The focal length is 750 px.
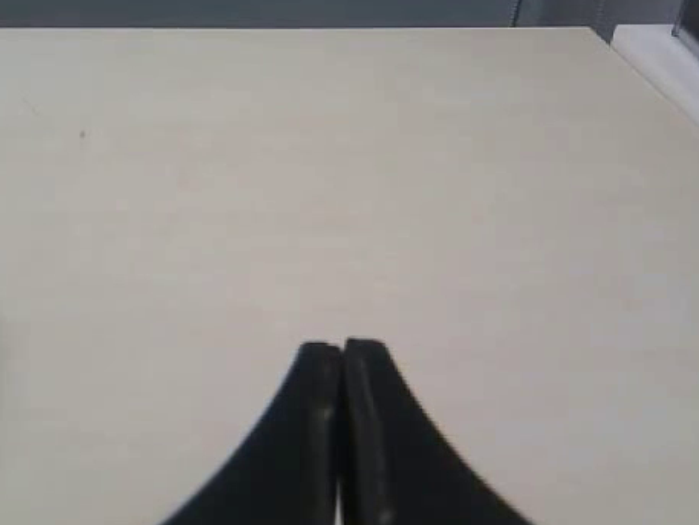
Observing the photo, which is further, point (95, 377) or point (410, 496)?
point (95, 377)

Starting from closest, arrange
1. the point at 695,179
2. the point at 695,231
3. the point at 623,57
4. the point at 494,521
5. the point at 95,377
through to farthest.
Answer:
the point at 494,521 → the point at 95,377 → the point at 695,231 → the point at 695,179 → the point at 623,57

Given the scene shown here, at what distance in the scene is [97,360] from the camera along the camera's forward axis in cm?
35.5

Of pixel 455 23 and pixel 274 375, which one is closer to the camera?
pixel 274 375

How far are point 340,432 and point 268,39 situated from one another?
587 millimetres

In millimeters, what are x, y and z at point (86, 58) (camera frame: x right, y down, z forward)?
(-206, -159, 581)

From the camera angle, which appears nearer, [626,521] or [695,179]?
[626,521]

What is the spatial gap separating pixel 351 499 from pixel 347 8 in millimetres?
863

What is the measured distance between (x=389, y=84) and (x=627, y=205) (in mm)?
208

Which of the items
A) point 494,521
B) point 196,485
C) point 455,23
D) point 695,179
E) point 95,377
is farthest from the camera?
point 455,23

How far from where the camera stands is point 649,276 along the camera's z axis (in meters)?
0.432

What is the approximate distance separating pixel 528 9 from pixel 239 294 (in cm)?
74.6

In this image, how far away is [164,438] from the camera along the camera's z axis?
1.071 feet

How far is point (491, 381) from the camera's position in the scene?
14.37 inches

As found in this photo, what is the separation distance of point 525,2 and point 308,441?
98.4cm

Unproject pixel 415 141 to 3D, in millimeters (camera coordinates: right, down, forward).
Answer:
(46, -85, 525)

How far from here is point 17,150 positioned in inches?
18.77

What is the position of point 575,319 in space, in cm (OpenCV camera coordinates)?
(11.9, 2.9, 40.2)

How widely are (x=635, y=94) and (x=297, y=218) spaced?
1.079 ft

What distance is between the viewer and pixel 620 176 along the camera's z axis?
0.509 metres

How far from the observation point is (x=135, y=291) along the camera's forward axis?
39.0cm

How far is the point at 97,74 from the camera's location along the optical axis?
0.562m

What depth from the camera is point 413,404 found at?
9.5 centimetres
